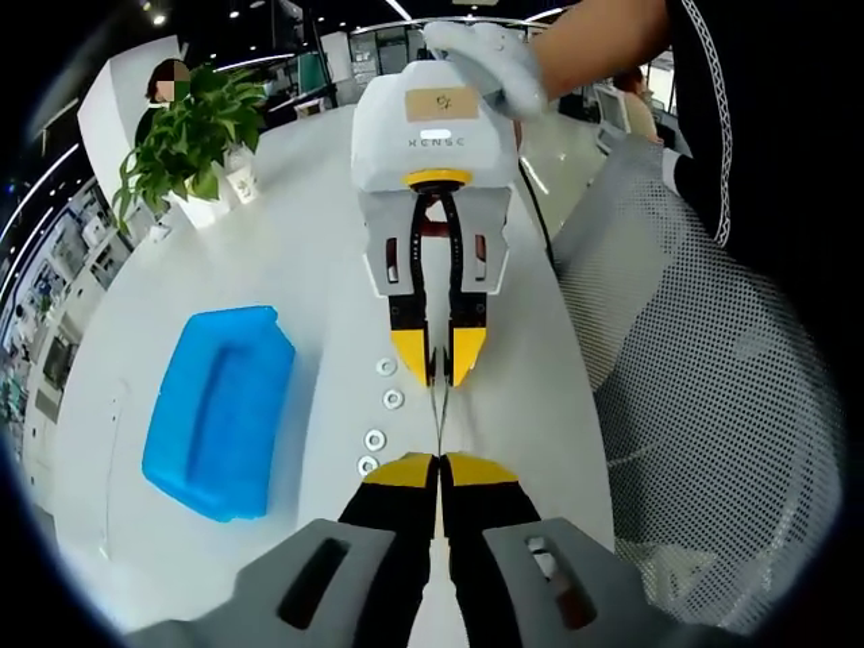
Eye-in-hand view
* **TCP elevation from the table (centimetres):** 6.6
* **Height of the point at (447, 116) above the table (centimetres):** 17.2
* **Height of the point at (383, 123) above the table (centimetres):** 17.2
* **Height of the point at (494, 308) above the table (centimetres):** 0.0
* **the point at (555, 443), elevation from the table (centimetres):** 0.0
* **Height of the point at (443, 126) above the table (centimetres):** 16.9
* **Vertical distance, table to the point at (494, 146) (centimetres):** 16.1
